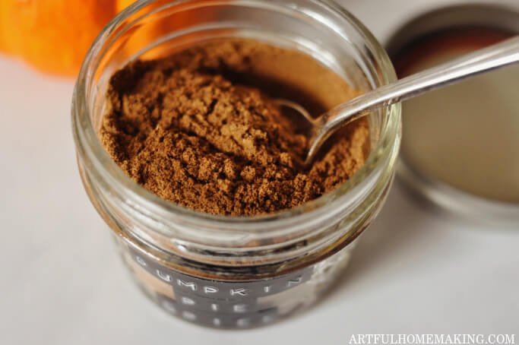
does point (x=0, y=58) sit closer to the lens than the pumpkin pie spice does no
Along the viewing direction, how far away is point (x=431, y=239)? (in cm) Tell me briefly. Point (x=431, y=239) lies at roughly 20.9 centimeters from the camera.
Distance, point (x=0, y=58) to the pumpkin pie spice @ (x=227, y=128)? (in cm) Tell me briefly. A straight line from point (x=0, y=58) to the pumpkin pie spice @ (x=227, y=128) would be 8.5 centimeters long.
What is the direct line distance between point (x=128, y=135) and point (x=454, y=287)? (in cm) Tell me briefly. A string stretched from point (x=128, y=135) to point (x=454, y=287) would measure 8.6 centimeters.
Which is further off, point (x=128, y=135) or point (x=454, y=287)? Tell me briefly. Given point (x=128, y=135) and point (x=454, y=287), the farther one from the lens is point (x=454, y=287).
